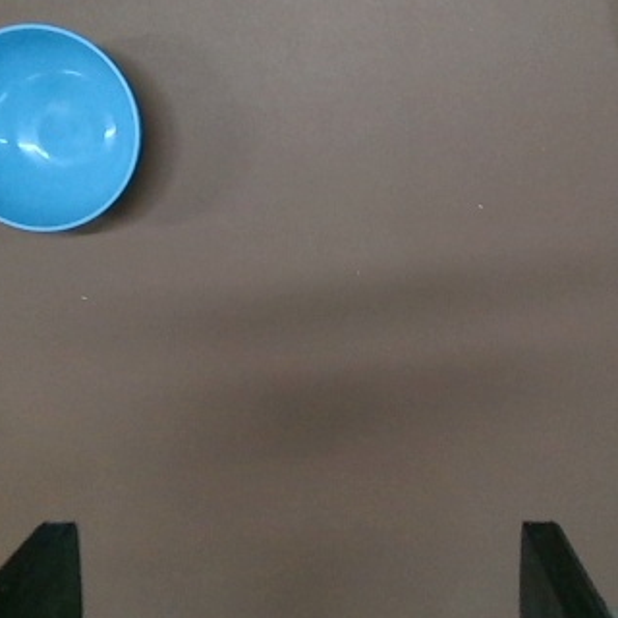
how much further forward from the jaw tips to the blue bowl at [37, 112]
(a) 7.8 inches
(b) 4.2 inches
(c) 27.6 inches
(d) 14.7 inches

d

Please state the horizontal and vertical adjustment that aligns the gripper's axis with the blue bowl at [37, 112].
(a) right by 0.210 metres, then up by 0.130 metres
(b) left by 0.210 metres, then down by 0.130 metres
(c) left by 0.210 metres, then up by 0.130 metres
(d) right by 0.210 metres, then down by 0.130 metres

c

